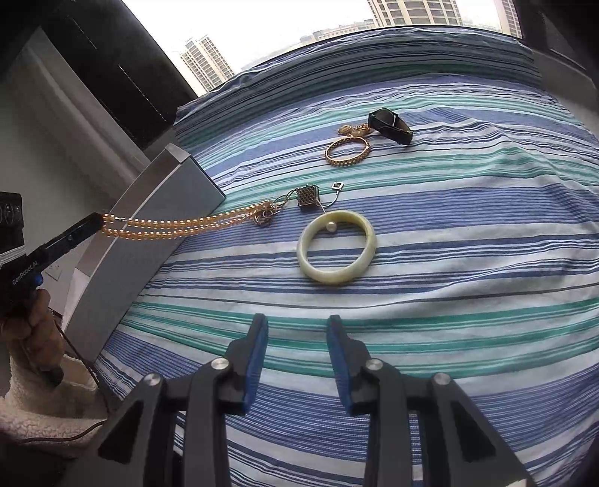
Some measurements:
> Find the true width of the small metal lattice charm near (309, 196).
approximately 2.8 centimeters
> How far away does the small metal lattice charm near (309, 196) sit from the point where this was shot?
approximately 26.8 centimeters
